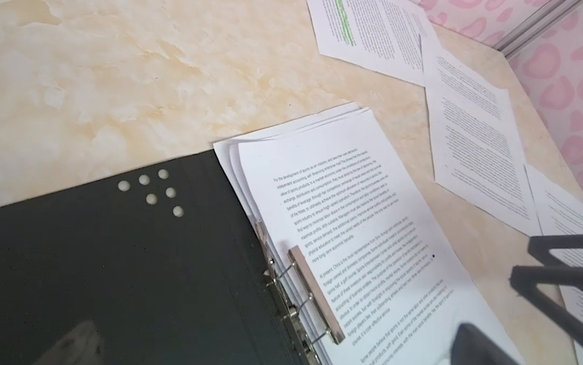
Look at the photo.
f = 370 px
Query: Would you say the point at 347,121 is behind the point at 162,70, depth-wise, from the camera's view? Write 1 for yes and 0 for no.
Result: 1
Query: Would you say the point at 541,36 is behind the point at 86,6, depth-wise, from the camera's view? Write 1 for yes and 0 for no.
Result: 1
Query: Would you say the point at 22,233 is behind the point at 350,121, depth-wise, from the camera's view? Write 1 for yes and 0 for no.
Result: 0
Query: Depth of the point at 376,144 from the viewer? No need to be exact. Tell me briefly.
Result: 43 centimetres or so.
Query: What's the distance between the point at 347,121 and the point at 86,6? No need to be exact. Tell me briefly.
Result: roughly 28 centimetres
